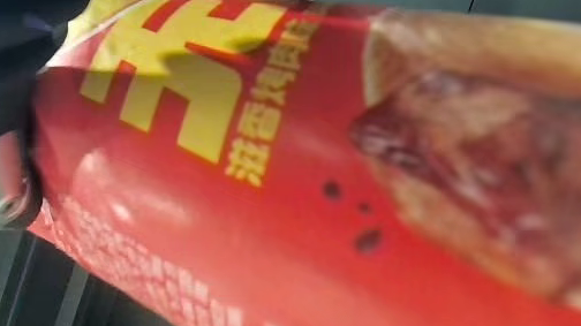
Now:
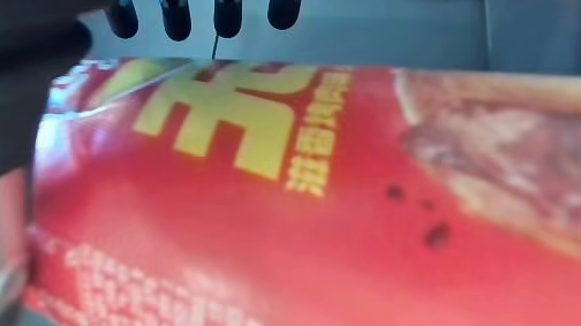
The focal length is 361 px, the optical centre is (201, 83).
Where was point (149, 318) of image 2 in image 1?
moved
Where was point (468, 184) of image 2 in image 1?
moved
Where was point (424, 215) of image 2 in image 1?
moved
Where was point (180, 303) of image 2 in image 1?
moved
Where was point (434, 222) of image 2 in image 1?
moved
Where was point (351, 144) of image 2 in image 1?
moved
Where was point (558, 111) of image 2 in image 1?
on the gripper
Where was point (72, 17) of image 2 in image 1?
on the gripper
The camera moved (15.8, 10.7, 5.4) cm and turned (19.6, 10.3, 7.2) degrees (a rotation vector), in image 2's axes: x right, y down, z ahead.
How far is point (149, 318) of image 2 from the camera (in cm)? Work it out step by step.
Same point in image 1: it moved, so can't triangulate
Depth by eye: about 7.4 cm
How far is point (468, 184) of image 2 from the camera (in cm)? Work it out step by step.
Same point in image 1: it moved, so can't triangulate
Depth by eye: about 6.1 cm
